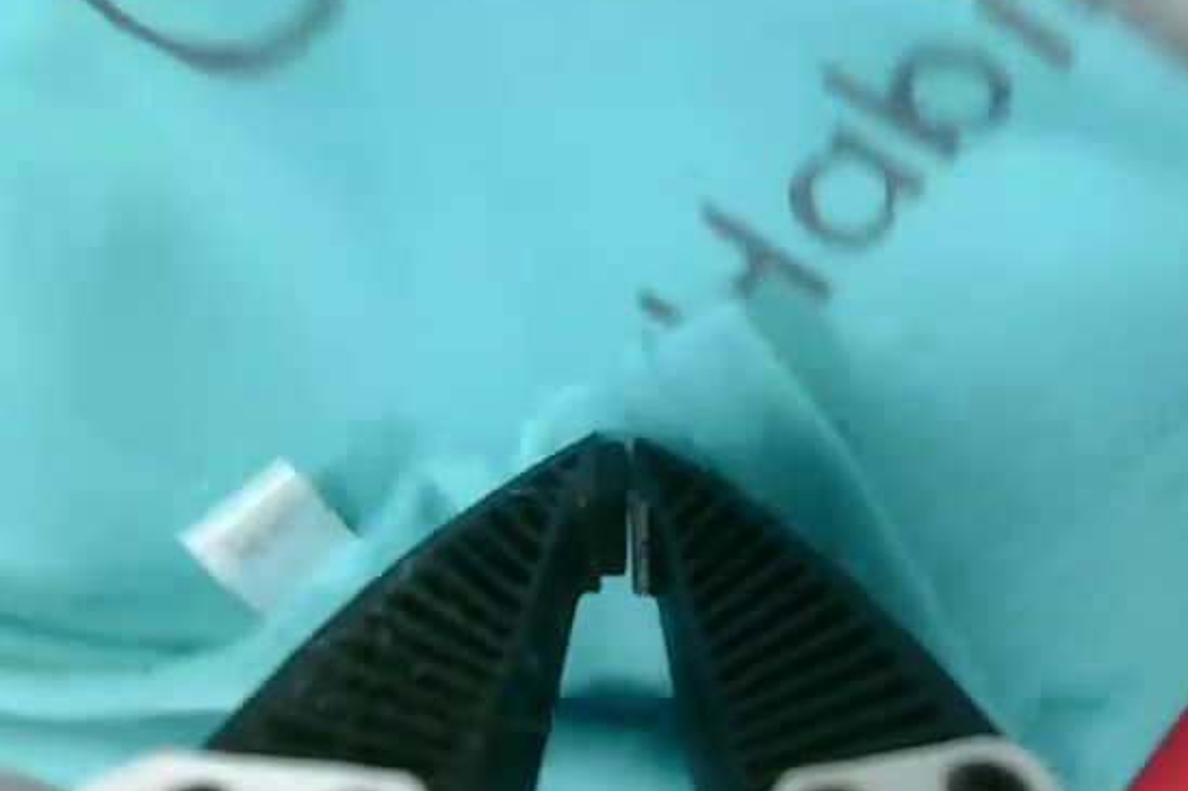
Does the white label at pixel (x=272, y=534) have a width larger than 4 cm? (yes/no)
No
